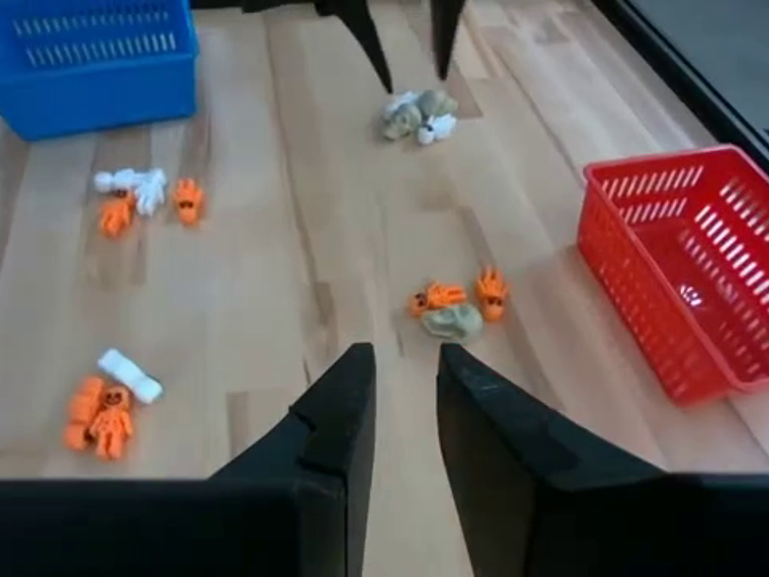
Q1. Given the gripper's current pointing direction, how far ahead of the fingertips is the red basket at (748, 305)? Use cm.
A1. 20.2 cm.

Q2. Would the hand remain short of the orange skeleton at (492, 289) following a 10 cm forward move along its axis? Answer yes or no.
A2. Yes.

Q3. L/R offset to the red basket from the tips? Use cm.
A3. Right 22.5 cm.

Q4. Where is the orange skeleton at (492, 289) left-right relative to the gripper fingers, and how far? Use cm.
A4. Right 6.4 cm.

